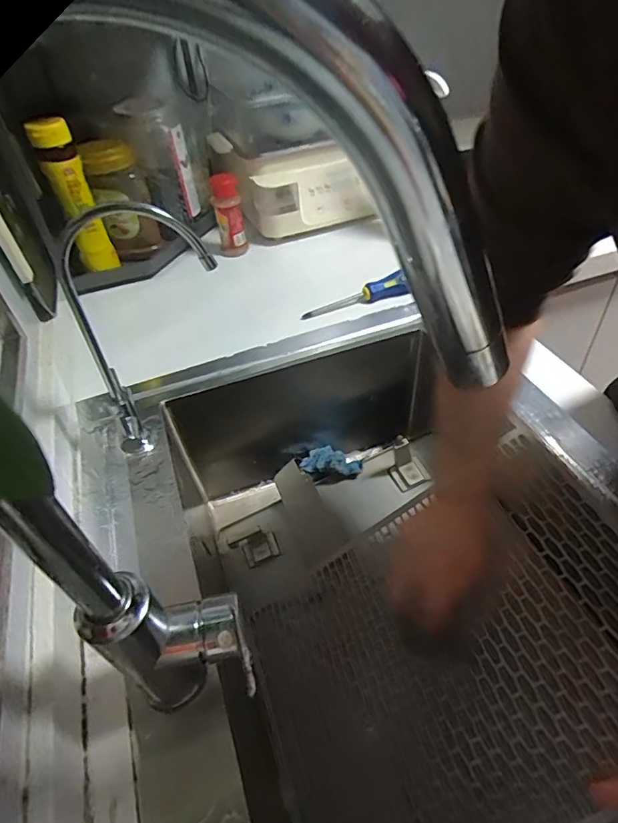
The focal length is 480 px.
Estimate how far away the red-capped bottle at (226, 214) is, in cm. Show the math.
Edge pixels: (222, 172), (236, 256)
Actual size: about 14.4 cm
Size in pixels = sqrt((236 - 222)^2 + (256 - 172)^2) = 85 px
Distance = focal length * actual size / size in pixels = 480 * 14.4 / 85 = 81.3 cm
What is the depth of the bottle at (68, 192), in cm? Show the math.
Edge pixels: (42, 118), (103, 271)
Actual size: about 24.1 cm
Size in pixels = sqrt((103 - 42)^2 + (271 - 118)^2) = 165 px
Distance = focal length * actual size / size in pixels = 480 * 24.1 / 165 = 70.1 cm
